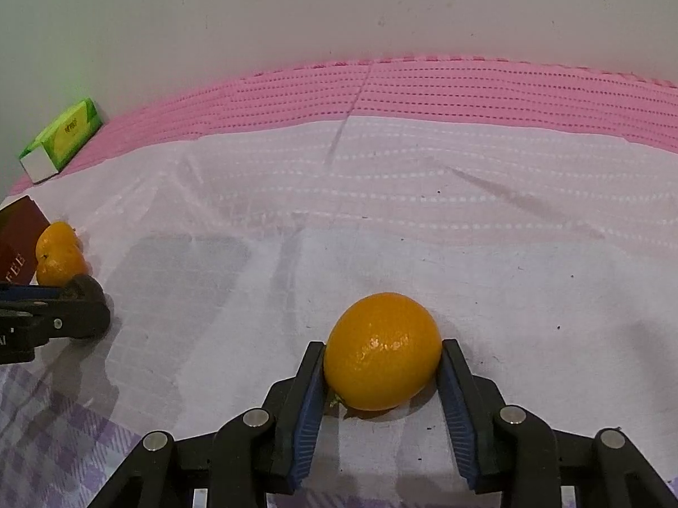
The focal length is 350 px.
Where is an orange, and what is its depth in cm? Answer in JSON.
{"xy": [384, 347], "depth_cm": 9.5}
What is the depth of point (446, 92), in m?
0.264
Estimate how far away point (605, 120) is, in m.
0.229
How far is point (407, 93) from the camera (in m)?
0.267
